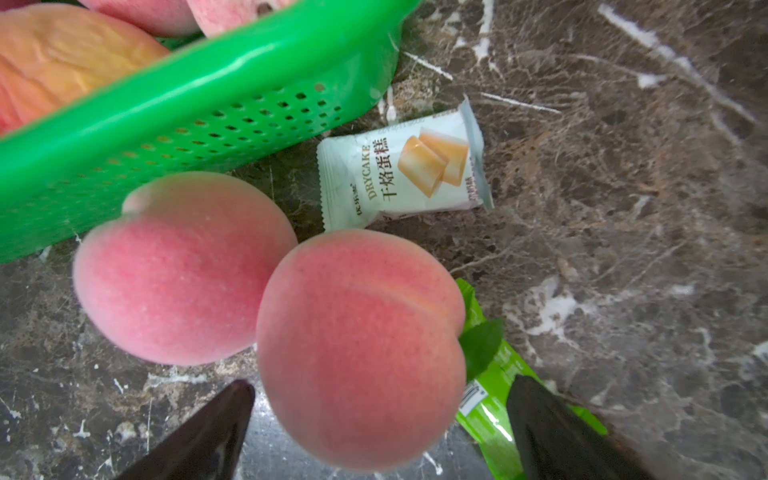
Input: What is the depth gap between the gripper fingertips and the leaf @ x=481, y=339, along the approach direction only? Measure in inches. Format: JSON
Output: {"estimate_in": 0.5}
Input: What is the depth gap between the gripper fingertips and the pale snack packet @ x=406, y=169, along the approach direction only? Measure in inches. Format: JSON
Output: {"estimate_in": 2.7}
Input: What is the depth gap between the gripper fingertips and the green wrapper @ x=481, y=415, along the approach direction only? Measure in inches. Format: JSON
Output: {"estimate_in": 0.5}
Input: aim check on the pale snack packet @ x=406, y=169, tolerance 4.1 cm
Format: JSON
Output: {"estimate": false}
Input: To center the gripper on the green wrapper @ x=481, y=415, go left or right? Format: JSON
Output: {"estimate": "right"}
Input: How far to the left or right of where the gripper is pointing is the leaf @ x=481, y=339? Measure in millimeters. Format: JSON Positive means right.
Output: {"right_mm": 36}
